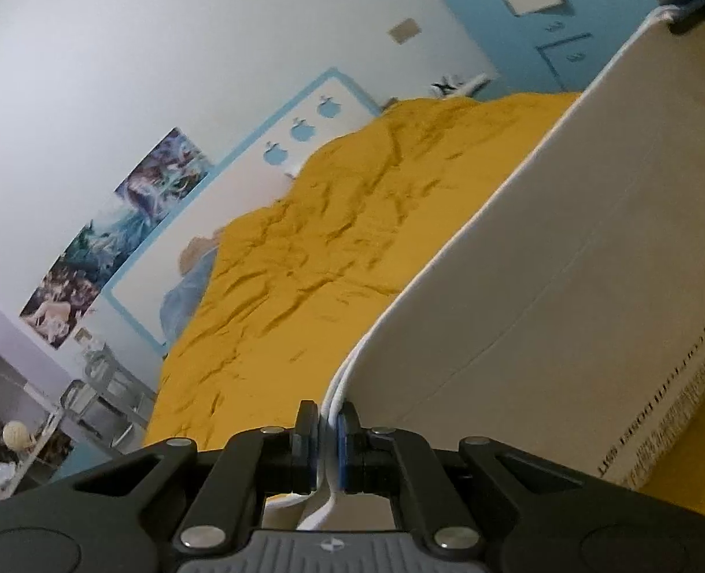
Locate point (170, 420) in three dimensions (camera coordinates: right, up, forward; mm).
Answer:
(-467, -342, 1001)

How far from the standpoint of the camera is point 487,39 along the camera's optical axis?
78.45 inches

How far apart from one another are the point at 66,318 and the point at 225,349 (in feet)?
4.248

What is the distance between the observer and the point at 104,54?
1.608 m

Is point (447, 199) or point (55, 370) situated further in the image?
point (55, 370)

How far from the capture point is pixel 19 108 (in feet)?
5.039

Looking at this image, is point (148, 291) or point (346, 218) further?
point (148, 291)

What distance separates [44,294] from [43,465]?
2.872 ft

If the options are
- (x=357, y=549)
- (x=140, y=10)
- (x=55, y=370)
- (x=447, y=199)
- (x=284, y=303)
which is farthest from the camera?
(x=55, y=370)

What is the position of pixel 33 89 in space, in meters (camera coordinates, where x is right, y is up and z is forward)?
(-1.559, 1.012, 1.537)

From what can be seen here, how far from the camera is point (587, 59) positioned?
1547mm

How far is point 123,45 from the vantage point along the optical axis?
5.332 ft

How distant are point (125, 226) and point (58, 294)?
51.9cm

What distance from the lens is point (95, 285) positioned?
6.166 ft

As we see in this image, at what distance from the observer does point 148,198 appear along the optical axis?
1862mm

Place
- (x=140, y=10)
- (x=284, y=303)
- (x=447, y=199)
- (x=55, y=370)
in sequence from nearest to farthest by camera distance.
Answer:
(x=447, y=199), (x=284, y=303), (x=140, y=10), (x=55, y=370)

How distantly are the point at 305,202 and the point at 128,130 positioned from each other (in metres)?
1.026

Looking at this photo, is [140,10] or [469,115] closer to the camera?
[469,115]

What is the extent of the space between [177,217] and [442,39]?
5.423 feet

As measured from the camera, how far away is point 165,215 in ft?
6.240

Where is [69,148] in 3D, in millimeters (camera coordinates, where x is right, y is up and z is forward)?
(-1355, 693, 1682)

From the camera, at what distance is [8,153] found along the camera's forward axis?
157.7 cm

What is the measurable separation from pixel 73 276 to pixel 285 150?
4.045 feet
